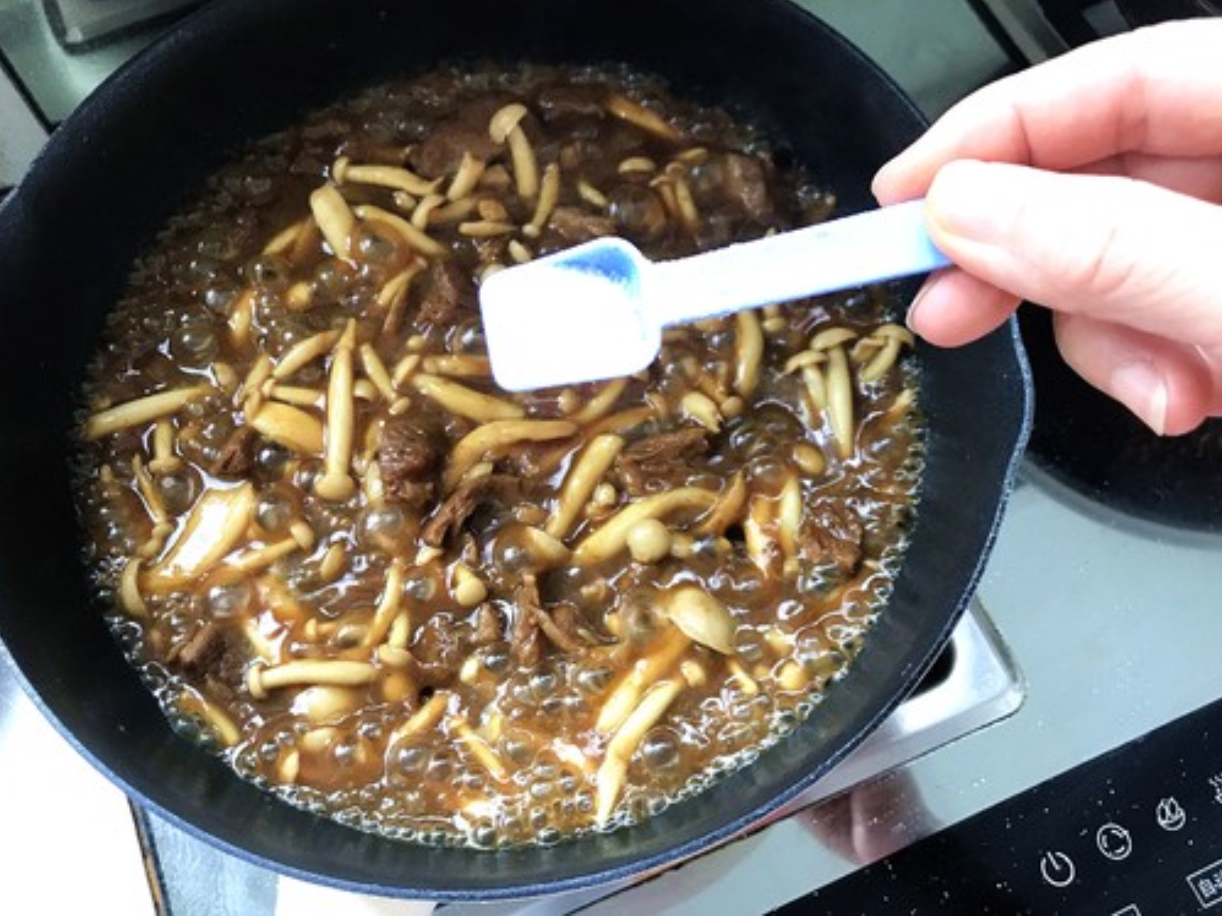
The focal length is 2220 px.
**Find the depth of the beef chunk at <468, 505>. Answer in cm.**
Approx. 58.7 cm

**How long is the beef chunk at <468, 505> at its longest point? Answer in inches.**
Approx. 1.1 in

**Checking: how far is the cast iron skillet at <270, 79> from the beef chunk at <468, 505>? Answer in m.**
Approx. 0.135 m

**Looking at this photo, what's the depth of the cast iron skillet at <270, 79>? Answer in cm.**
Approx. 62.3 cm

